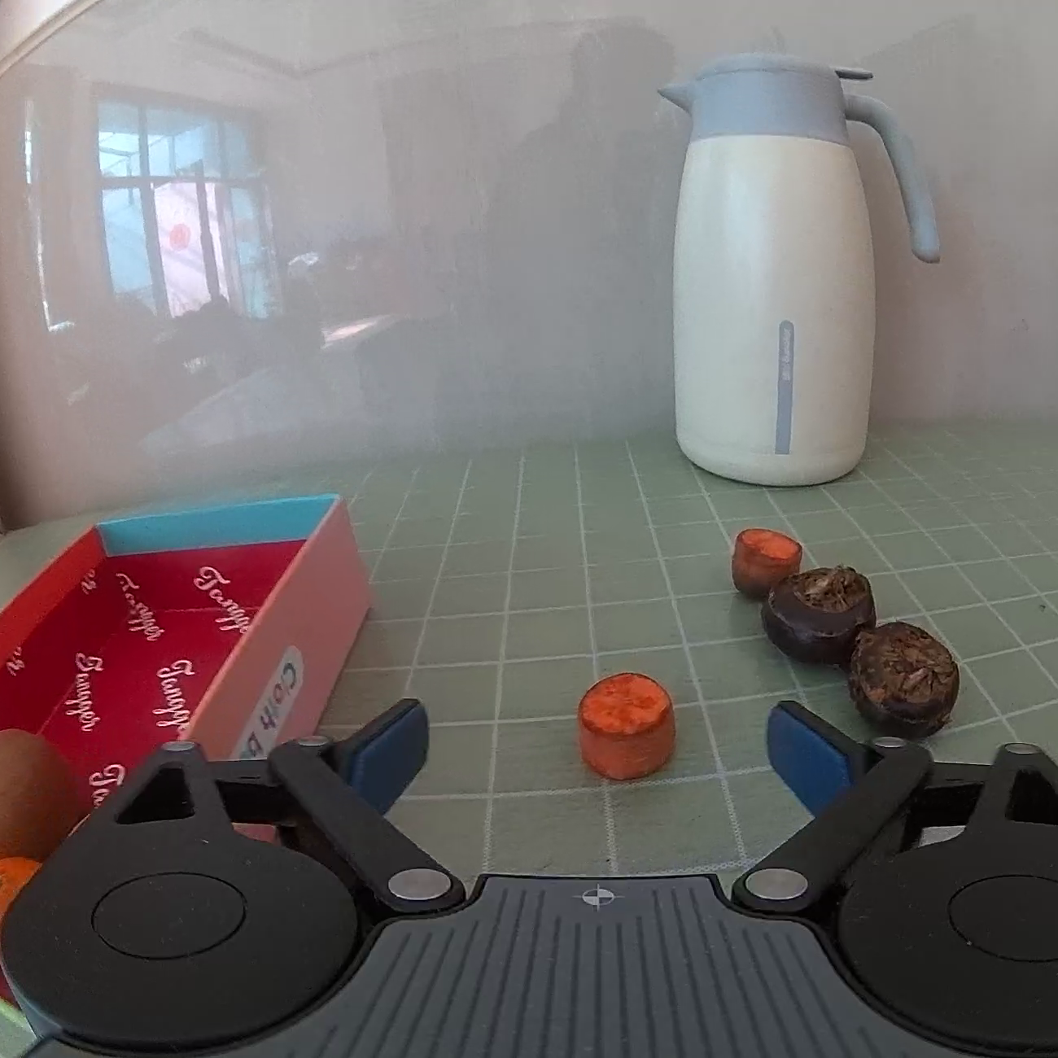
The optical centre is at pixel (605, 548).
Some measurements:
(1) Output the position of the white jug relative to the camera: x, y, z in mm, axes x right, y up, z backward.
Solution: 94, 144, -295
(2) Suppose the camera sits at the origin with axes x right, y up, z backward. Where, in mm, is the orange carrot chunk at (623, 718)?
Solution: 8, -46, -175
